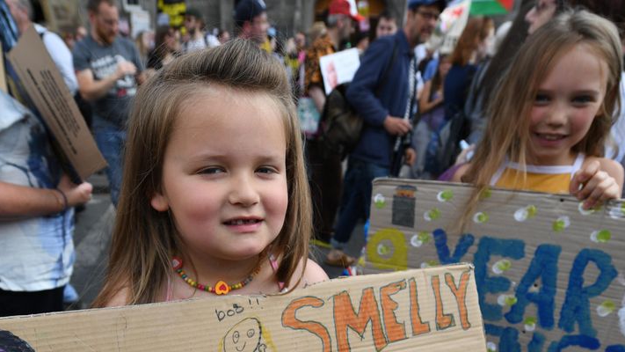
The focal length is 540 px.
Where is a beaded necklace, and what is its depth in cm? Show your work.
Pixel: (217, 285)
Edge pixels: (173, 269), (250, 282)
Span in pixels = √((250 - 173)² + (282 - 269)²) = 78 px
True span ≈ 9.3 cm
Distance from the camera = focal length × true span / span in pixels = 540 × 9.3 / 78 = 64.4 cm
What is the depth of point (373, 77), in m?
1.70
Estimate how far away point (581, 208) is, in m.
0.70
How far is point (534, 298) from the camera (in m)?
0.73
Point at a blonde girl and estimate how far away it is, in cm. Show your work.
Pixel: (212, 184)
Edge pixels: (188, 296), (241, 40)
Span in pixels = √((241 - 188)² + (296 - 40)²) = 261 px
True span ≈ 29.4 cm
Distance from the camera = focal length × true span / span in pixels = 540 × 29.4 / 261 = 60.8 cm
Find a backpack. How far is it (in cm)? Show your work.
Pixel: (345, 117)
Edge pixels: (328, 147), (394, 41)
Span in pixels = √((394 - 328)² + (147 - 41)²) = 125 px
True span ≈ 41.9 cm
Distance from the camera = focal length × true span / span in pixels = 540 × 41.9 / 125 = 181.0 cm
